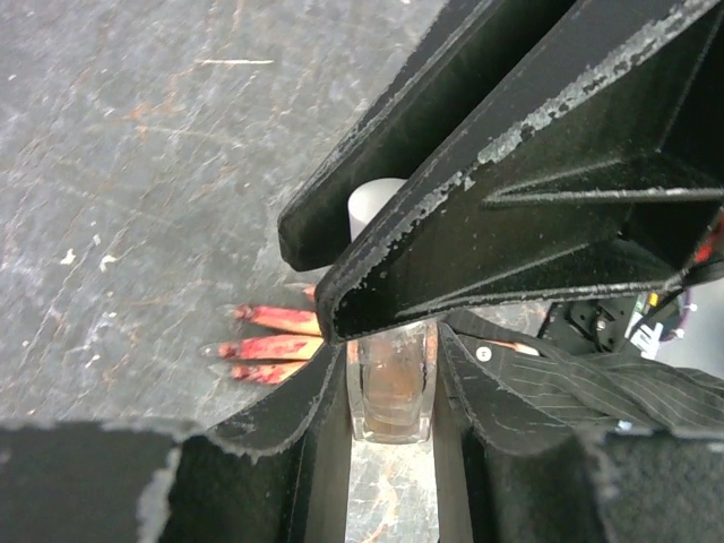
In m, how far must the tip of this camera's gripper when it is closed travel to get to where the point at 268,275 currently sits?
0.27

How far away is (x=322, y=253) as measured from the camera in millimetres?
103

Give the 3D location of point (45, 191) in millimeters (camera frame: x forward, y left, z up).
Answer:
(376, 231, 59)

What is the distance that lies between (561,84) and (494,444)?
0.05 meters

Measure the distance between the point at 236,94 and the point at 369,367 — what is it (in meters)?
0.40

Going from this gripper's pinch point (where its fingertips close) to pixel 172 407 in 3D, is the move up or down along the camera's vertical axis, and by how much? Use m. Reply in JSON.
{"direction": "down", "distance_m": 0.077}

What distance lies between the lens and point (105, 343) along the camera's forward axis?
0.35m

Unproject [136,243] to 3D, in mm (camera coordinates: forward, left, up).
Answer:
(384, 170, 21)

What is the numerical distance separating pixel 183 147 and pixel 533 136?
15.68 inches

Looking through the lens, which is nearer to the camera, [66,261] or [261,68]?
[66,261]

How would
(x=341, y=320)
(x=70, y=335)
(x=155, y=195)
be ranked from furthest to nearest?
(x=155, y=195) → (x=70, y=335) → (x=341, y=320)

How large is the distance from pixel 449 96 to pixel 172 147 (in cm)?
37.6

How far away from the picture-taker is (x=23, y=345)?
34.0 cm

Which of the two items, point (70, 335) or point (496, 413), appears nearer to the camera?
point (496, 413)

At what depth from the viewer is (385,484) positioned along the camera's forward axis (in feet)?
1.25

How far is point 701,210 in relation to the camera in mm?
92

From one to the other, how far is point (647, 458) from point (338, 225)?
7.6 centimetres

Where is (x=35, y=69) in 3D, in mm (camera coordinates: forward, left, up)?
(404, 256, 159)

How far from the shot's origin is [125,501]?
1.25 inches

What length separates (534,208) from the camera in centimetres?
9.0

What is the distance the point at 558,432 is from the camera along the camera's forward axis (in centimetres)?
7.0

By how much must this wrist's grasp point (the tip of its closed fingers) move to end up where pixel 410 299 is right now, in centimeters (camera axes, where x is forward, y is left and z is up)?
(-5.8, 0.1, 1.4)

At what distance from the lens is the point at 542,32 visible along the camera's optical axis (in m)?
0.09

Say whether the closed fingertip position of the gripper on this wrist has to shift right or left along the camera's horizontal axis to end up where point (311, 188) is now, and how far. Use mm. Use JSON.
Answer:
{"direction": "left", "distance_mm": 19}

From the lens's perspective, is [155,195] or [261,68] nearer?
[155,195]

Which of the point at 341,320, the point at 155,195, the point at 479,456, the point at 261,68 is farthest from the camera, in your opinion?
the point at 261,68

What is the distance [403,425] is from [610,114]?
88 millimetres
